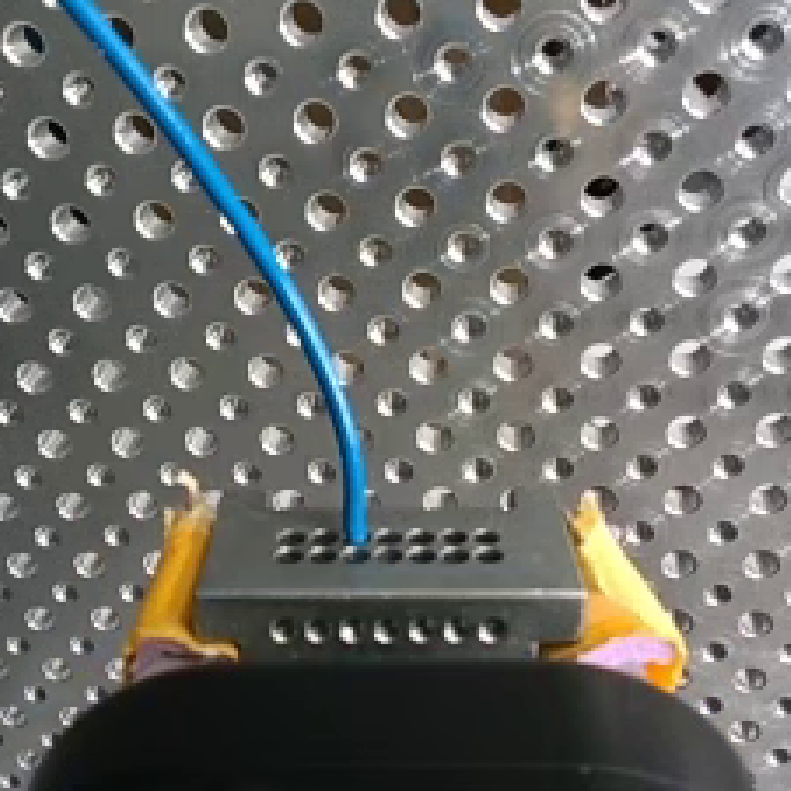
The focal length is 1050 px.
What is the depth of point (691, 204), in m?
0.224
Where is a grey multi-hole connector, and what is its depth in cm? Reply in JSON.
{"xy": [463, 586], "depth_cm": 11.2}
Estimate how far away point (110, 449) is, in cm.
27.6
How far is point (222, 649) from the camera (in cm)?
11.4
